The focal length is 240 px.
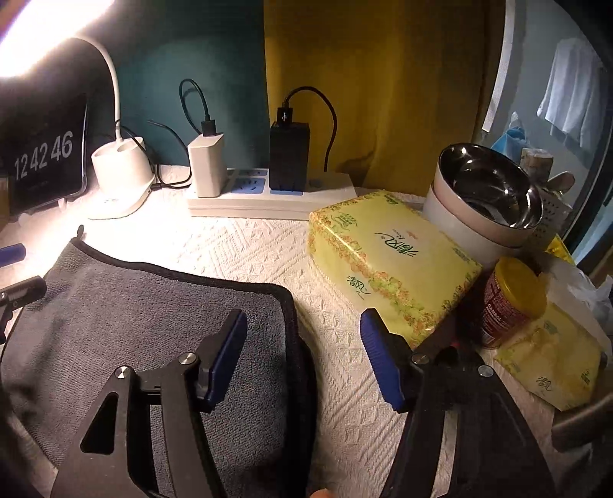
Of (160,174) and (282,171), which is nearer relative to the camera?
(282,171)

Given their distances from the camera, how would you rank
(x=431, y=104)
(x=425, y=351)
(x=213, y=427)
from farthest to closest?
(x=431, y=104) → (x=425, y=351) → (x=213, y=427)

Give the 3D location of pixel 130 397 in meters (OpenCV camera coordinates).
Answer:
(-0.055, 0.047, 0.048)

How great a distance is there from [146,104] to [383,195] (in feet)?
1.036

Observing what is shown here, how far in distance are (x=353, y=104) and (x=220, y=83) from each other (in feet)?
0.506

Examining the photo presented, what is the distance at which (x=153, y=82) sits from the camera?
0.638 feet

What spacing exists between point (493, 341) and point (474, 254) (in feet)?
0.255

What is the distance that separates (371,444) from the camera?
10.3 cm

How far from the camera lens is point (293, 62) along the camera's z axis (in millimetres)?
201

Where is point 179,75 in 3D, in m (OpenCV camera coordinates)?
(-0.148, -0.208, 0.193)

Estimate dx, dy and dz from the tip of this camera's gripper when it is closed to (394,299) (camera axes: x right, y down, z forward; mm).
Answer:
(53, -7, 3)

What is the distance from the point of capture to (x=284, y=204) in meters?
0.235

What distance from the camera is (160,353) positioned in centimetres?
12.5

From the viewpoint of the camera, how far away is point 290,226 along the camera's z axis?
23.9 centimetres

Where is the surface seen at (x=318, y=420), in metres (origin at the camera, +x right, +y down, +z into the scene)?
(0.009, 0.102, 0.114)

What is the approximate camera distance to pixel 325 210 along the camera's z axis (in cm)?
17.9

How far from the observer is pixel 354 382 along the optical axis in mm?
134

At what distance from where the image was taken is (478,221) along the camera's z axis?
0.471 ft

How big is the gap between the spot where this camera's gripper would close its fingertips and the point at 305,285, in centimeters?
5.9

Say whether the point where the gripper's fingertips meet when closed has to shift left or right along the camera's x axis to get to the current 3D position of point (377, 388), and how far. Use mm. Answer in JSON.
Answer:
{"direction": "right", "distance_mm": 47}

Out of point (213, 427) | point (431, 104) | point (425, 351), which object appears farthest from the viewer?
point (431, 104)

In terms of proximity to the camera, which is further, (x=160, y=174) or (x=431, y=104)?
(x=160, y=174)

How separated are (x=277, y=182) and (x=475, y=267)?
0.199 metres

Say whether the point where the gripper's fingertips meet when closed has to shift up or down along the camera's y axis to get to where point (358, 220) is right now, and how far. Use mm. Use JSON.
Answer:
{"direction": "up", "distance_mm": 59}

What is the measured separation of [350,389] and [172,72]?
360 mm

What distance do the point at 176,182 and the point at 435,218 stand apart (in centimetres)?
30.6
